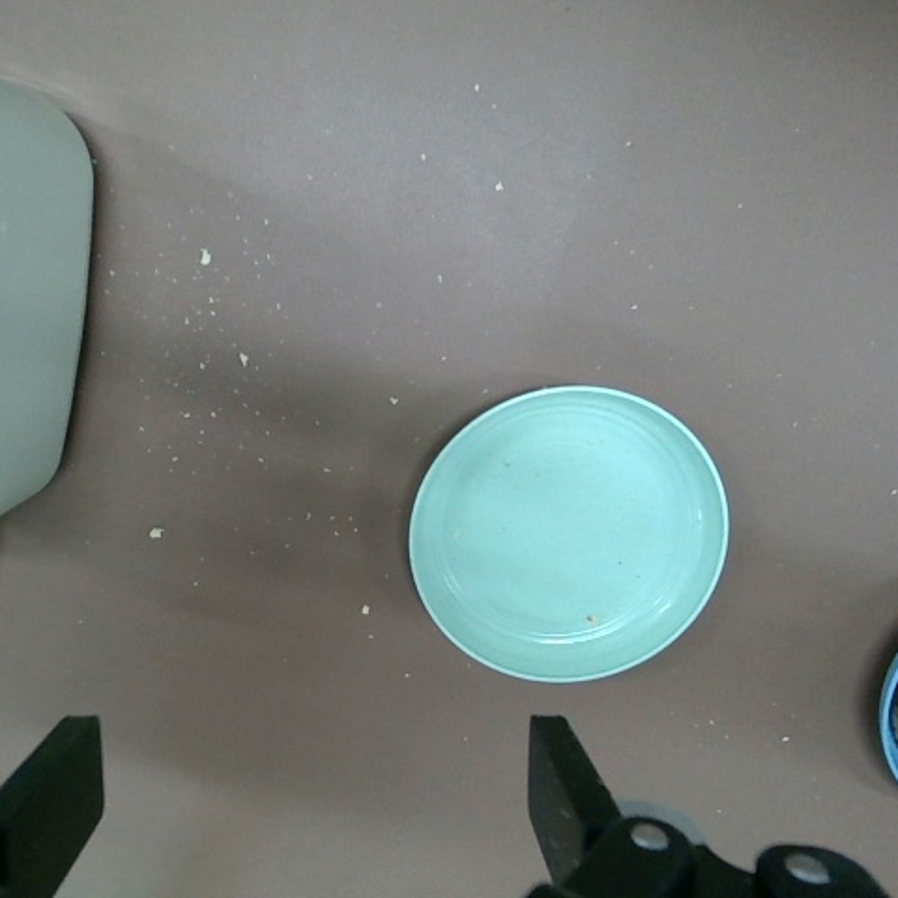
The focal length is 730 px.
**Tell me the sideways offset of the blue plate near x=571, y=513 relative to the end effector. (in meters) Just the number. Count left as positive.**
-0.144

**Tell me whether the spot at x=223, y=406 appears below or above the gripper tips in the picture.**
above

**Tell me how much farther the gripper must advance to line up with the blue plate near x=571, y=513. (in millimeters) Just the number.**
305

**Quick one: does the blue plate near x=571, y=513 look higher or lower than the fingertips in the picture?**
higher

